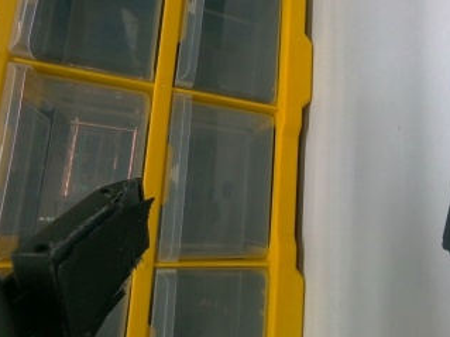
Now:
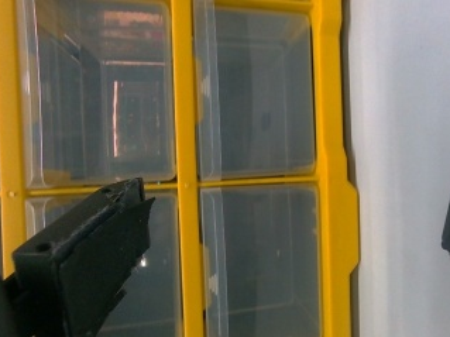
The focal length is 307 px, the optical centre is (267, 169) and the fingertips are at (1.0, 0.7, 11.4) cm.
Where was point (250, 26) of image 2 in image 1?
[220, 116]
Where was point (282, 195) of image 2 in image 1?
[234, 278]
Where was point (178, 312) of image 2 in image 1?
out of view
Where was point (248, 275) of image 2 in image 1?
out of view
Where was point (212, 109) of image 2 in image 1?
[178, 194]
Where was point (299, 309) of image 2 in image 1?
out of view
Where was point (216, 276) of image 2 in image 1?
out of view
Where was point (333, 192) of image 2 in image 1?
[282, 278]
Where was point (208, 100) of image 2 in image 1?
[175, 186]
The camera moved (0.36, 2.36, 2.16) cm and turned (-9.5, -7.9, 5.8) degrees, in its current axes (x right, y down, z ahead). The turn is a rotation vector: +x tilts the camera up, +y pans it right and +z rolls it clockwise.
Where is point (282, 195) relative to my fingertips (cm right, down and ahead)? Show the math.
In image 1: (234, 278)
Lens distortion: small
With the camera's turn undone = (234, 278) rotated by (9.5, 7.9, -5.8) degrees = (285, 224)
Shift in y = 224 - 195 = 29 px
Pixels from centre = 224 - 169 = 55 px
Depth = (focal length × move down - pixels from centre × move ahead) / shift = (307 × 2.36 - 55 × 2.16) / 29 = (724.52 - 118.8) / 29 = 605.72 / 29 = 20.9 cm
Right of the camera = (x - centre x) × depth / focal length = (282 - 267) × 20.9 / 307 = 1.0 cm
Down from the camera = (y - centre y) × depth / focal length = (195 - 169) × 20.9 / 307 = 1.8 cm
Offset = (right, down, depth) - fingertips = (1.0, 1.8, 20.9) - (1.0, 0.7, 11.4) = (0.0, 1.1, 9.5) cm
Between the fingers? no
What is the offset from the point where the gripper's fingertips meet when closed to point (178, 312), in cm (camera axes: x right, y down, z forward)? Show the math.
In image 1: out of view, so can't triangulate
Depth ≈ 19.8 cm
Right of the camera = (x - centre x) × depth / focal length = (178 - 267) × 19.8 / 307 = -5.7 cm
Down from the camera = (y - centre y) × depth / focal length = (312 - 169) × 19.8 / 307 = 9.2 cm
Offset = (right, down, depth) - fingertips = (-5.7, 9.2, 19.8) - (1.0, 0.7, 11.4) = (-6.7, 8.5, 8.4) cm
Between the fingers? no
